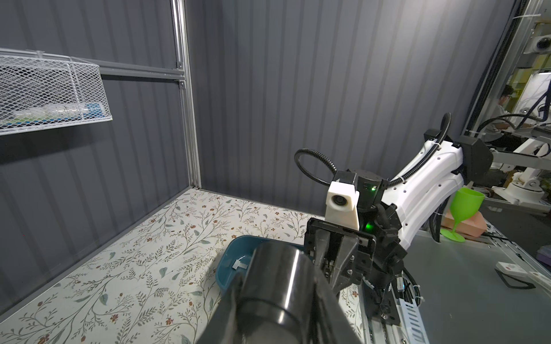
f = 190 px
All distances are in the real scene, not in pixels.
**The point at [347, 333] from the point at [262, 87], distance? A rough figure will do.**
0.75 m

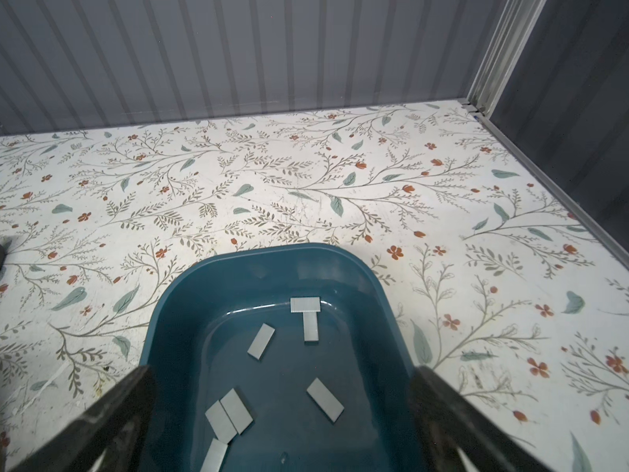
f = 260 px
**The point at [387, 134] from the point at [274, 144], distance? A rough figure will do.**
0.19 m

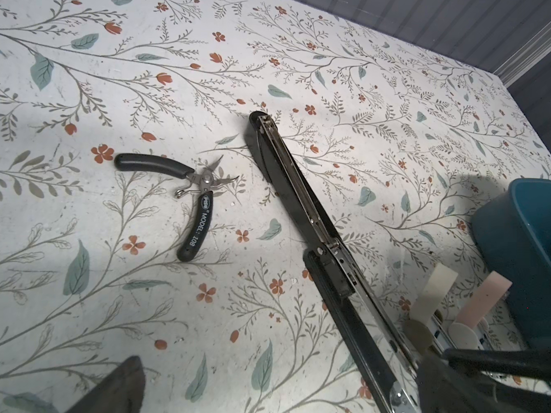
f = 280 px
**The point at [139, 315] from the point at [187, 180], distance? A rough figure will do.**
0.11 m

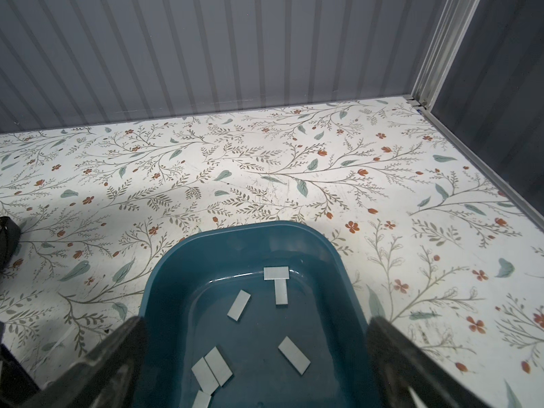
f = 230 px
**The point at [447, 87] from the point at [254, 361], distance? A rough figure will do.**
0.60 m

